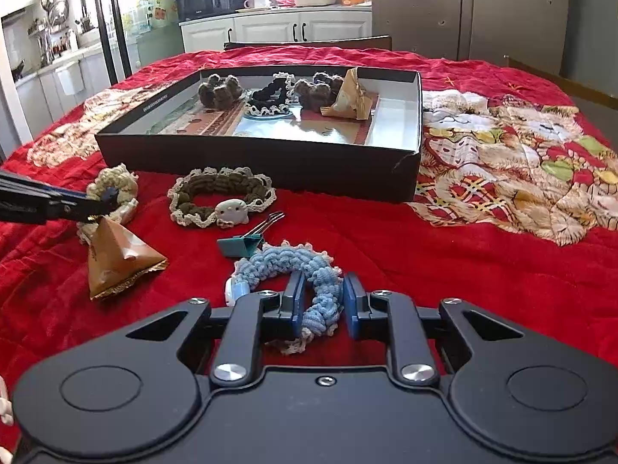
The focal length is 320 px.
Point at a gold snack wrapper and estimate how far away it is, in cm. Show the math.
Location: (354, 102)
Edges: (339, 91), (370, 113)
Apparent size = sqrt((370 - 339)**2 + (113 - 91)**2) = 38 px
Physical size ~ 3.9 cm
Depth = focal length * physical size / apparent size = 320 * 3.9 / 38 = 32.8 cm
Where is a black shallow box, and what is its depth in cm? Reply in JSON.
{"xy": [381, 168], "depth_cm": 20.9}
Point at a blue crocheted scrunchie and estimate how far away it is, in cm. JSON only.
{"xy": [271, 261], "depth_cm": 15.8}
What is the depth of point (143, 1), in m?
1.583
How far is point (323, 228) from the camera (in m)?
0.206
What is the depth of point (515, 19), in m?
1.034
